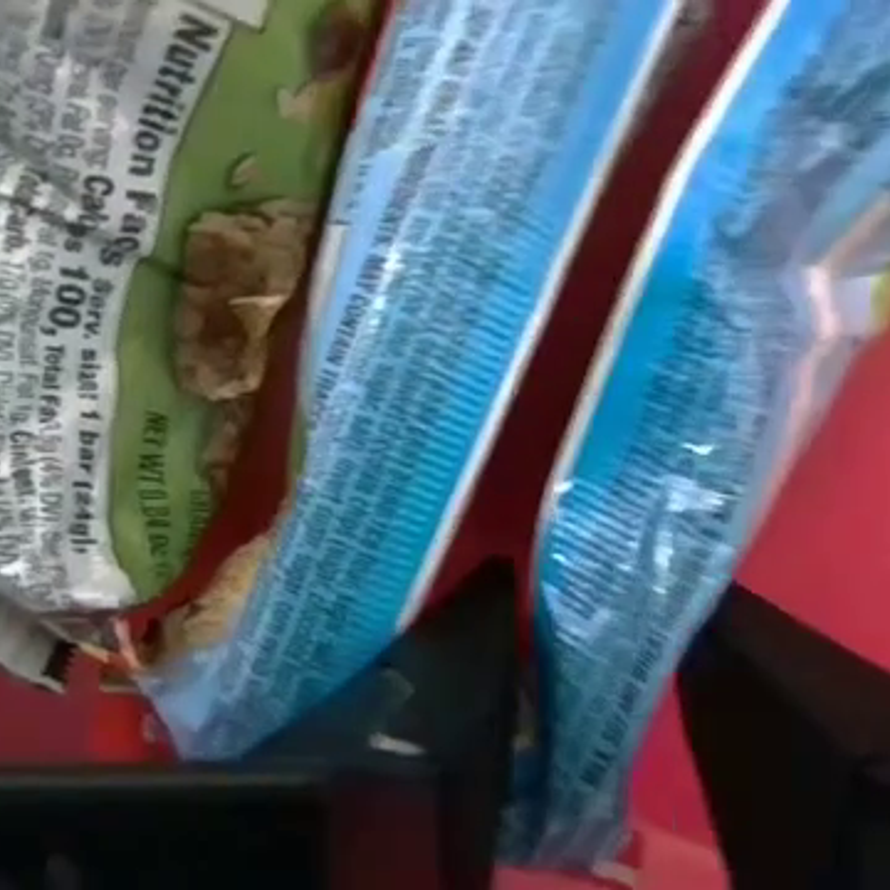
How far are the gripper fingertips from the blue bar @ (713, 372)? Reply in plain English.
approx 44 millimeters

